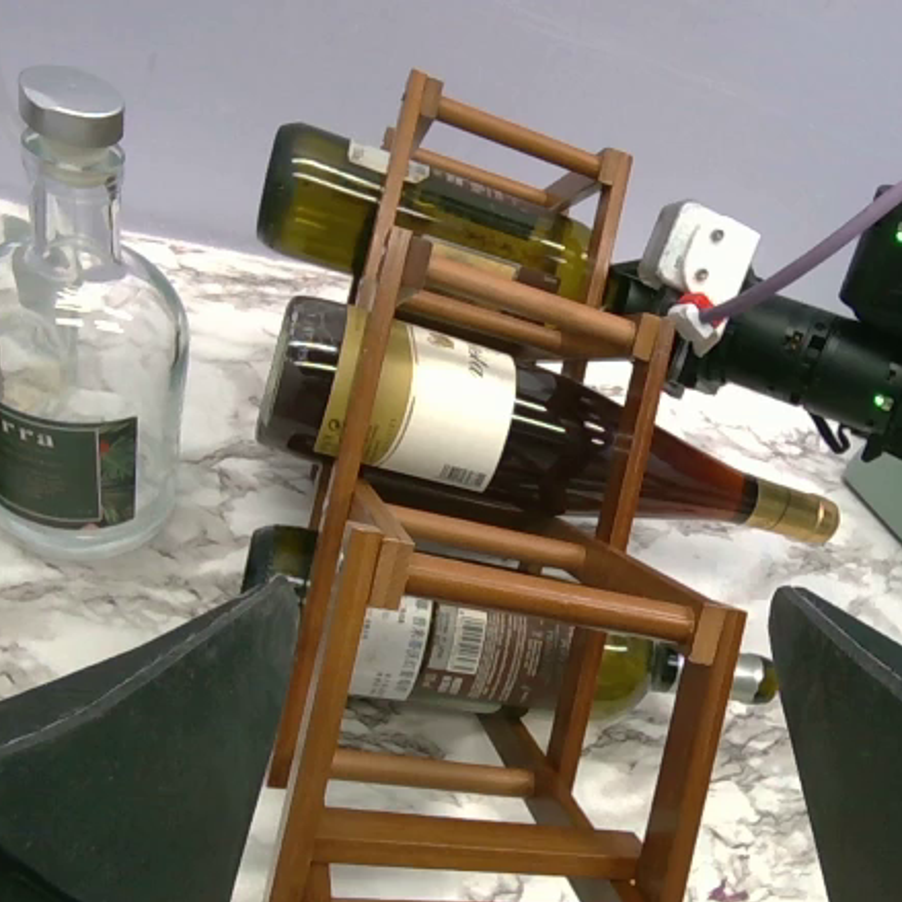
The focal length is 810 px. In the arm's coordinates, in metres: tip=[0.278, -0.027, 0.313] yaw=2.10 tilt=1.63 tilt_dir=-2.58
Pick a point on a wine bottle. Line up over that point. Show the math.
Wine bottle: pixel (426, 652)
Going straight down, the gripper lands at: (364, 864)
Gap right in the picture: about 0.020 m
Gap up in the picture: about 0.115 m
Picture right, in the arm's axes = (cos(yaw), sin(yaw)) = (cos(2.10), sin(2.10)) = (-0.505, 0.863)
Picture up, in the arm's axes = (-sin(yaw), cos(yaw)) = (-0.863, -0.505)
Move = gap right * picture right + gap up * picture up = 0.020 * (-0.505, 0.863) + 0.115 * (-0.863, -0.505) = (-0.109, -0.041) m
Target = tip + move = (0.278, -0.027) + (-0.109, -0.041) = (0.169, -0.068) m
Length of the move = sqrt((-0.109)^2 + (-0.041)^2) = 0.116 m
Lined up before moving (within 0.02 m)? 0.116 >= 0.02, so no
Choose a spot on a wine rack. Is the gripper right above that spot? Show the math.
Wine rack: pixel (627, 878)
Going straight down, the gripper lands at: (364, 864)
Gap right in the picture: about 0.089 m
Gap up in the picture: about 0.008 m
Picture right, in the arm's axes = (cos(yaw), sin(yaw)) = (cos(2.10), sin(2.10)) = (-0.505, 0.863)
Picture up, in the arm's axes = (-sin(yaw), cos(yaw)) = (-0.863, -0.505)
Move = gap right * picture right + gap up * picture up = 0.089 * (-0.505, 0.863) + 0.008 * (-0.863, -0.505) = (-0.052, 0.073) m
Target = tip + move = (0.278, -0.027) + (-0.052, 0.073) = (0.226, 0.046) m
Length of the move = sqrt((-0.052)^2 + 0.073^2) = 0.090 m
Lined up (within 0.02 m)? 0.090 >= 0.02, so no
